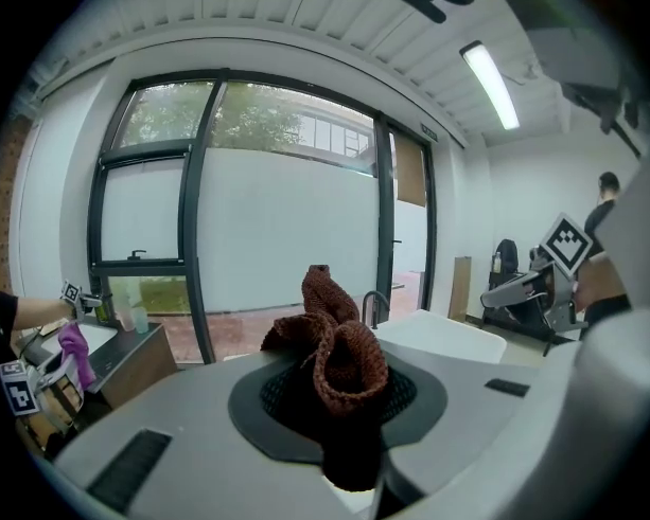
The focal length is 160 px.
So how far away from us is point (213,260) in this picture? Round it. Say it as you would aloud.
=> One hundred centimetres
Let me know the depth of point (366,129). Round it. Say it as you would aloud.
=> One hundred thirty-nine centimetres
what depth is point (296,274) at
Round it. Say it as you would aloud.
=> One hundred twenty-five centimetres
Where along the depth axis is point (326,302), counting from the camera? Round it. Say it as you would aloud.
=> Ten centimetres
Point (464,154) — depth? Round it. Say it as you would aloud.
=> One hundred seventy-four centimetres
